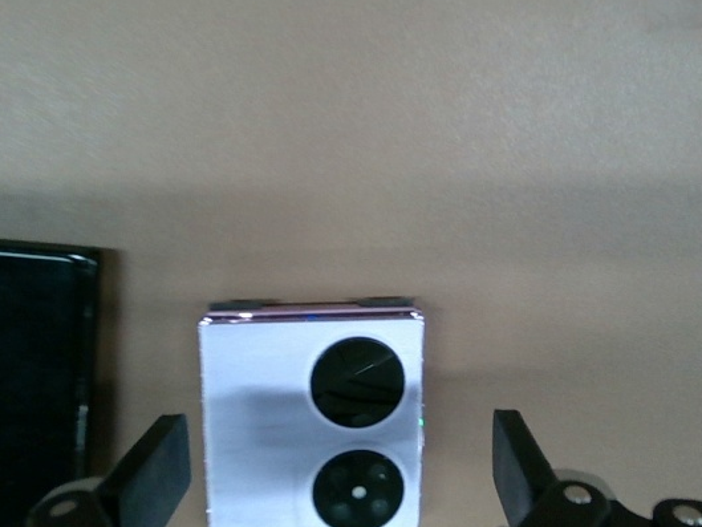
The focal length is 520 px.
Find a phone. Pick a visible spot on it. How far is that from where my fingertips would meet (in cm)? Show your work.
Where the fingertips would meet: pixel (343, 422), depth ≈ 16.4 cm
Phone: pixel (313, 421), depth ≈ 17.2 cm
Ahead = object depth − fingertip depth = 17.2 − 16.4 = 0.8 cm
Right of the fingertips ≈ -1.0 cm
Down from the fingertips ≈ 0.3 cm
Total distance = √(ahead² + right² + down²) = √(0.8² + (-1.0)² + 0.3²) = 1.3 cm
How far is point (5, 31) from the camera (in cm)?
16.0
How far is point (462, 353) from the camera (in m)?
0.189
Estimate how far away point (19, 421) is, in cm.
16.7
